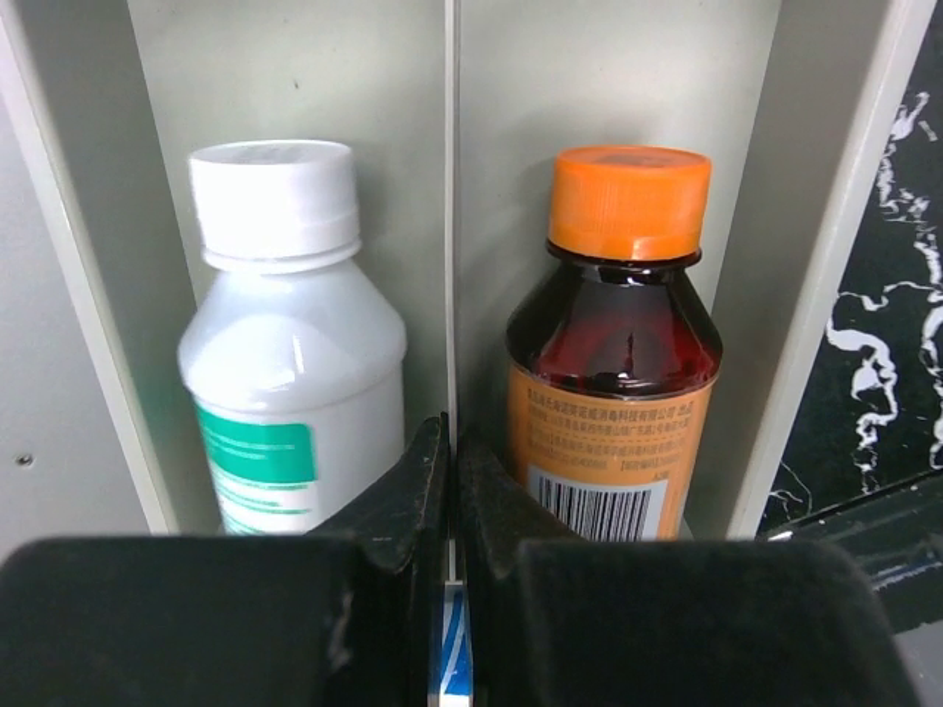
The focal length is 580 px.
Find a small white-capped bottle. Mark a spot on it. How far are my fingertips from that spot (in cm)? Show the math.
Where the fingertips would meet: pixel (453, 431), depth ≈ 14.9 cm
Small white-capped bottle: pixel (292, 346), depth ≈ 10.6 cm
Forward = object depth - fingertip depth = 10.6 - 14.9 = -4.3 cm
Right of the fingertips ≈ -2.9 cm
Down from the fingertips ≈ -2.1 cm
Straight-line distance = √(forward² + right² + down²) = √((-4.3)² + (-2.9)² + (-2.1)²) = 5.6 cm
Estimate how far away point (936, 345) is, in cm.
30.0
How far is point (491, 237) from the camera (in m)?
0.142
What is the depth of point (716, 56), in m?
0.122
